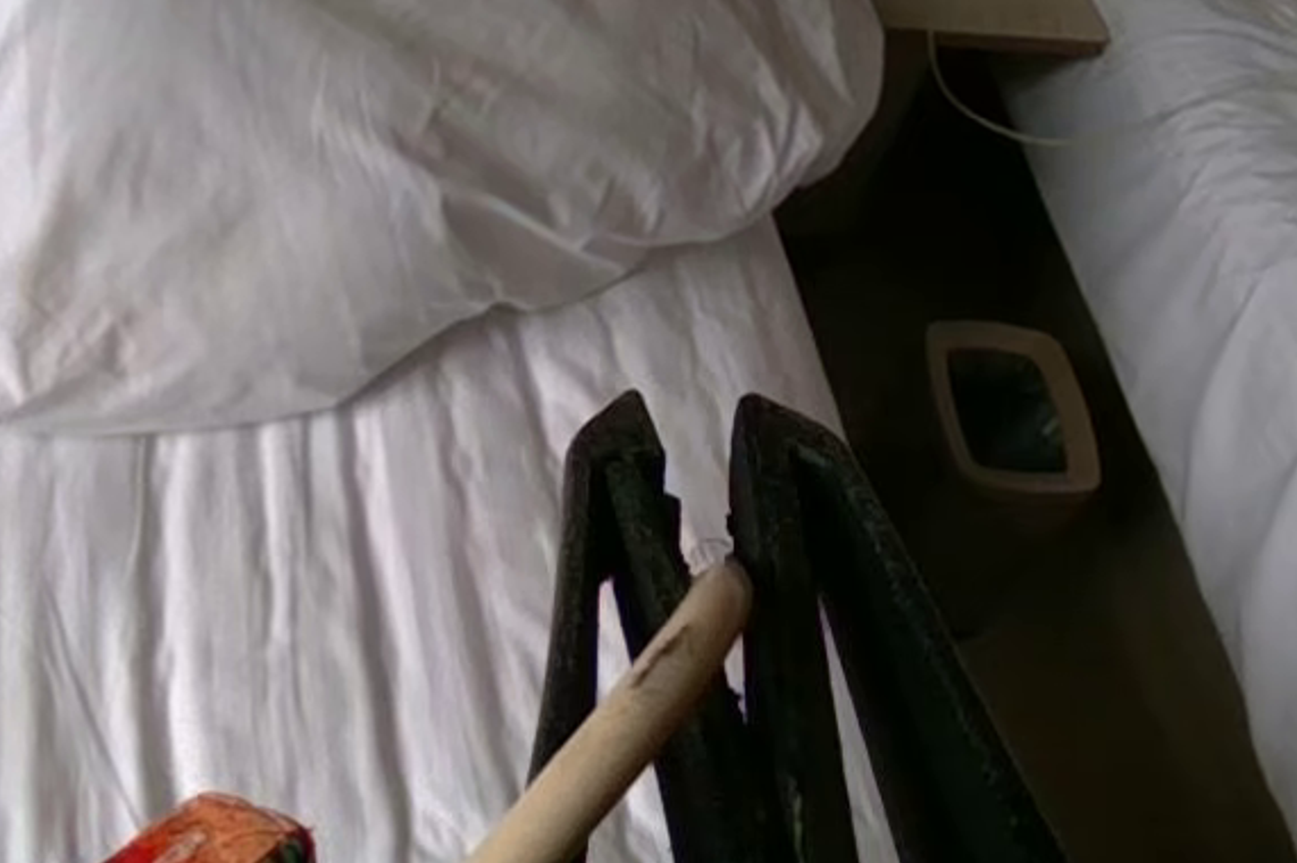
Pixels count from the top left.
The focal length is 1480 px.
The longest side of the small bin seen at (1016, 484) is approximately 0.29 metres.
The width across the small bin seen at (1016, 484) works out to 0.15 metres.
